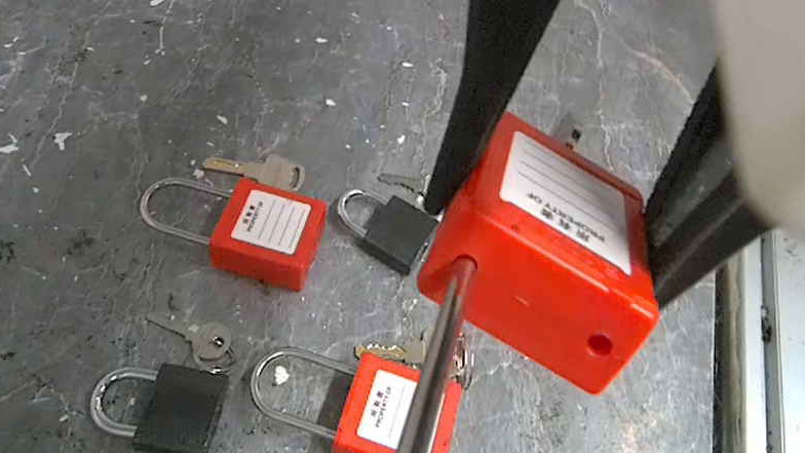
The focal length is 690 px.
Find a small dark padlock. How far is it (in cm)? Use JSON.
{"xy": [186, 406], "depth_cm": 27.8}
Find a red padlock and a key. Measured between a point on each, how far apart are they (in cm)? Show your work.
Red padlock: pixel (542, 213), depth ≈ 11.9 cm
Key: pixel (275, 170), depth ≈ 36.9 cm
Difference across the image ≈ 10.3 cm
Depth difference = 36.9 - 11.9 = 25.0 cm
Distance = √(difference across the image² + depth difference²) = √(10.3² + 25.0²) = 27.0 cm
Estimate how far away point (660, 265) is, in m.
0.121
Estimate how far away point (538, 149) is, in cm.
13.4
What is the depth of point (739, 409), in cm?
33.2
